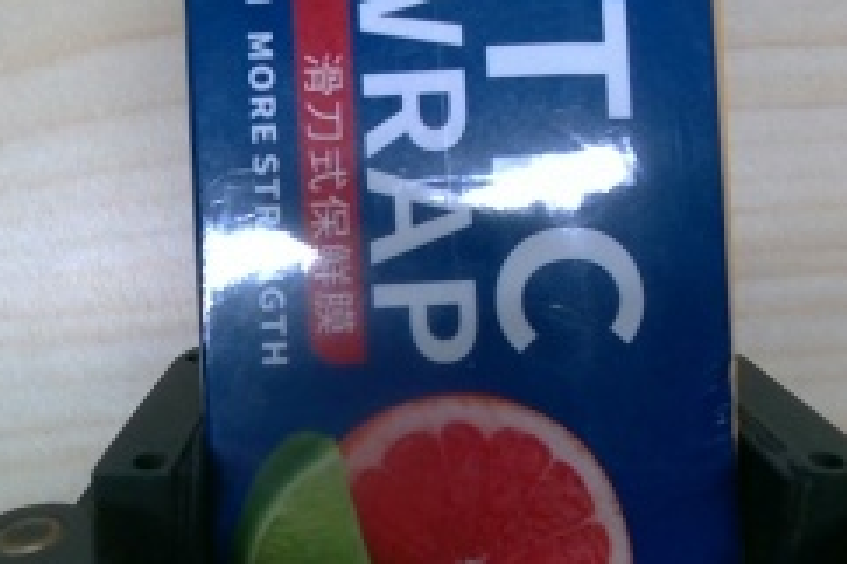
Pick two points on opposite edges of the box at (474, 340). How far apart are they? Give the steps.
Real span ≈ 5.4 cm
Opposite edges: (204, 352), (729, 330)
Span in the image = √((729 − 204)² + (352 − 330)²) = 525 px
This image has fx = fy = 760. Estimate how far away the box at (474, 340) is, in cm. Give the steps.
Distance from the camera = focal length × real span / span in the image = 760 × 5.4 / 525 = 7.8 cm
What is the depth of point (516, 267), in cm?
7.8
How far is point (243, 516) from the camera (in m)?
0.08
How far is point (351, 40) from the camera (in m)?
0.08
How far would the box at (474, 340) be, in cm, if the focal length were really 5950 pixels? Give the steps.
Distance from the camera = focal length × real span / span in the image = 5950 × 5.4 / 525 = 61.2 cm
